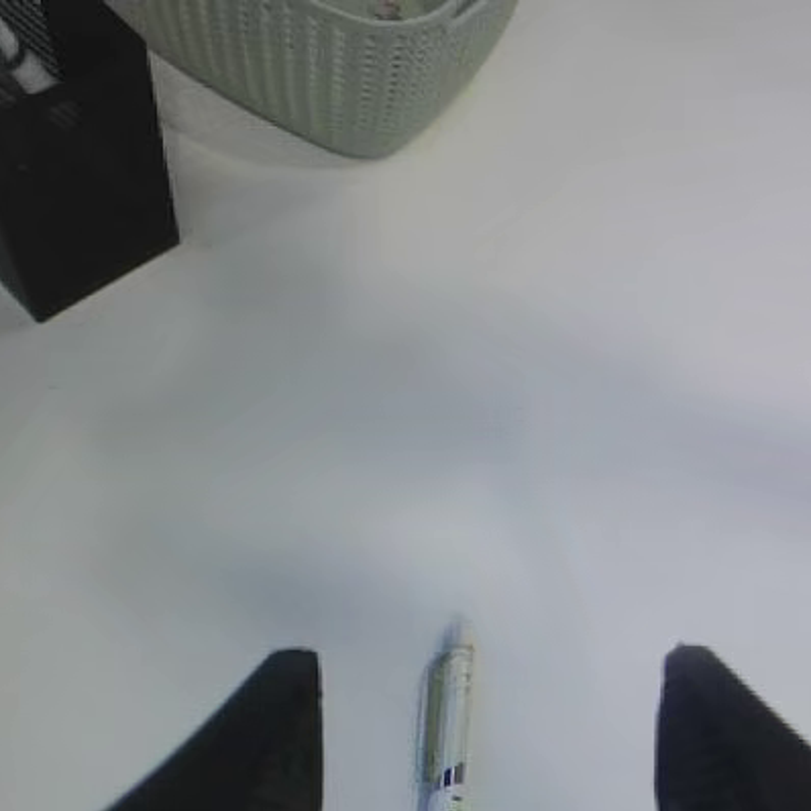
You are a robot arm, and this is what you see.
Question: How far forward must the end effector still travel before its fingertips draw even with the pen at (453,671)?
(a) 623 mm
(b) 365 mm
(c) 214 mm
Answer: c

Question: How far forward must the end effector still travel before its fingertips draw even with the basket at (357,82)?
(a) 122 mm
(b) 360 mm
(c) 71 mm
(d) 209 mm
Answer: b

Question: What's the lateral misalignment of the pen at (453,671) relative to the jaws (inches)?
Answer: Left: 0.4 in.

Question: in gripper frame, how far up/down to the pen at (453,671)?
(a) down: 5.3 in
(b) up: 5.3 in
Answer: a

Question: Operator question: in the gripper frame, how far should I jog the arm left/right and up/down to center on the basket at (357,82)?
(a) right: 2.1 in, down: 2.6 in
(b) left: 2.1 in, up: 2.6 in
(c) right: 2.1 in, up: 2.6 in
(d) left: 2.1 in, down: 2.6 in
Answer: b

